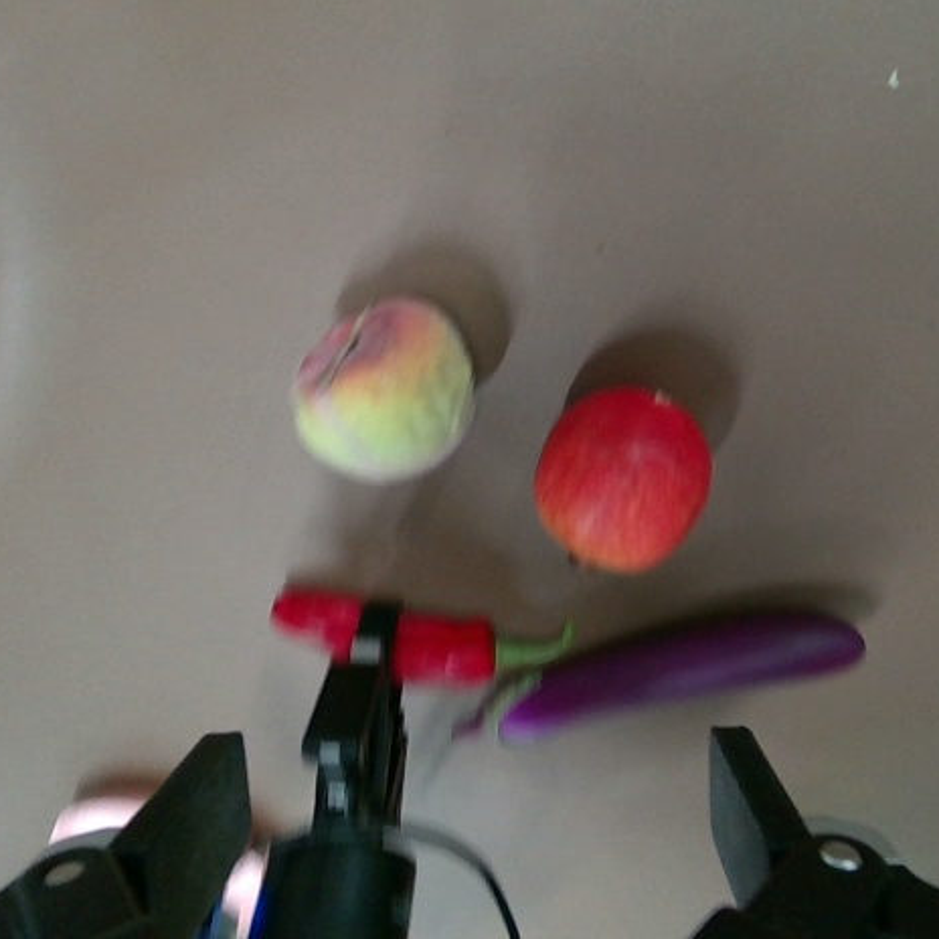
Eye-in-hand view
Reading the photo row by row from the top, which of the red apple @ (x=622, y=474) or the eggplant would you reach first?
the red apple
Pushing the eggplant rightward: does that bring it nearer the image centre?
no
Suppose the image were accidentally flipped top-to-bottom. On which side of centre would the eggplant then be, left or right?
right
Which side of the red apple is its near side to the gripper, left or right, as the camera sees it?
left
